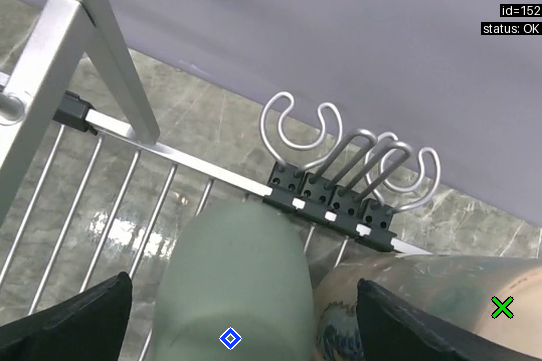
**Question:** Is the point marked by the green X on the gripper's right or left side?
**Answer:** right

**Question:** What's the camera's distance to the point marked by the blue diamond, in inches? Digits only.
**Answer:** 5.2

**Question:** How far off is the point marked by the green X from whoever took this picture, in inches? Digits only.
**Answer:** 4.5

